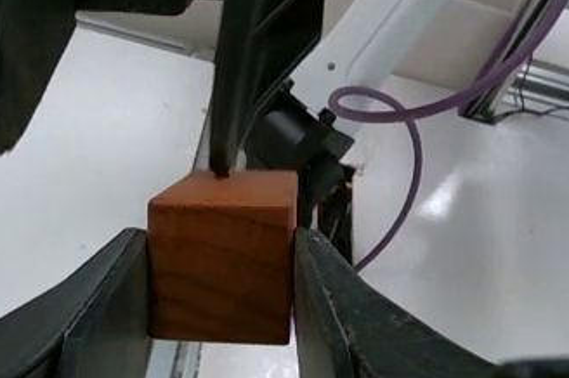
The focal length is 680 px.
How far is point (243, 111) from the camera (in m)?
0.171
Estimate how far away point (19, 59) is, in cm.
17.7
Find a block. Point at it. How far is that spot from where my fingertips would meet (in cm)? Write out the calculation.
Where the fingertips would meet: at (219, 241), depth ~ 14.9 cm
Block: at (219, 231), depth ~ 13.6 cm
Ahead = object depth - fingertip depth = 13.6 - 14.9 = -1.3 cm
Right of the fingertips ~ 0.1 cm
Down from the fingertips ~ -0.3 cm
Distance = sqrt(ahead**2 + right**2 + down**2) = sqrt((-1.3)**2 + 0.1**2 + (-0.3)**2) = 1.3 cm
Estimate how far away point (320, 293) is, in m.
0.104
